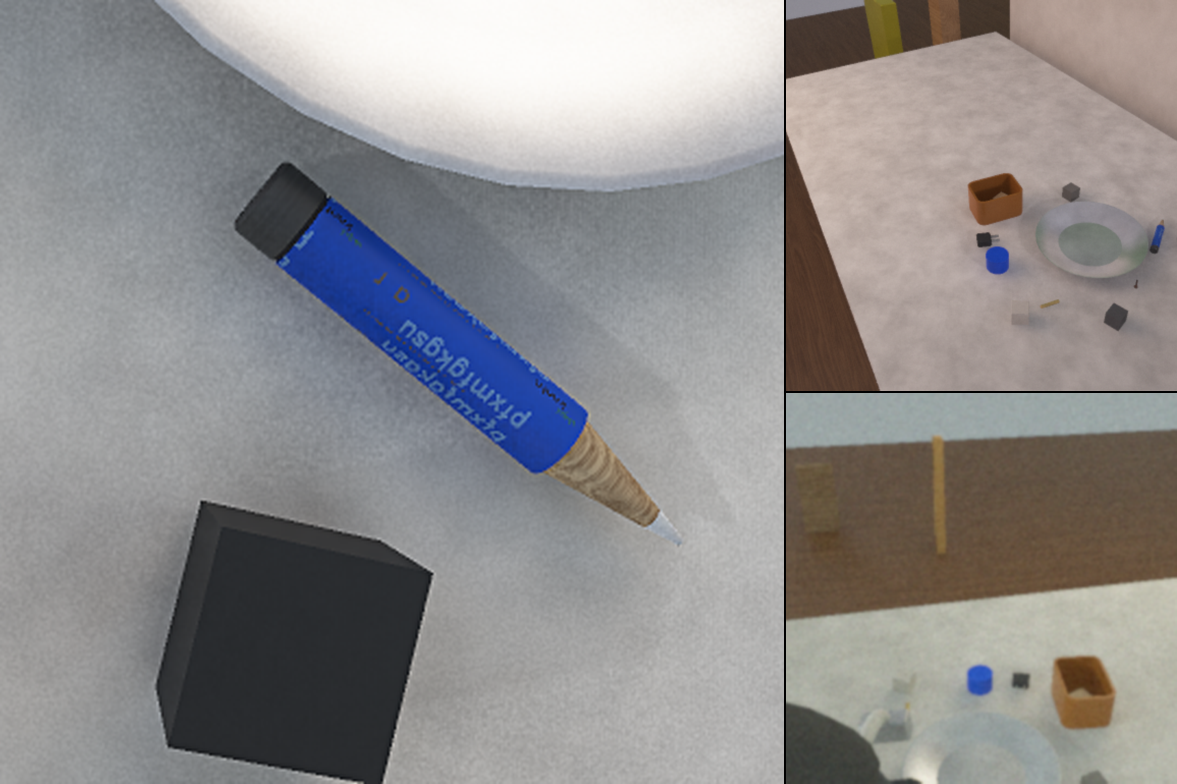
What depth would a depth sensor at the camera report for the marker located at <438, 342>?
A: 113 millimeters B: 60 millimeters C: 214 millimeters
C
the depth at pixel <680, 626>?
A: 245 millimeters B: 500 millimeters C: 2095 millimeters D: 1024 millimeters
A
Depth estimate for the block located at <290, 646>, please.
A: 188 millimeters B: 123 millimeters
A
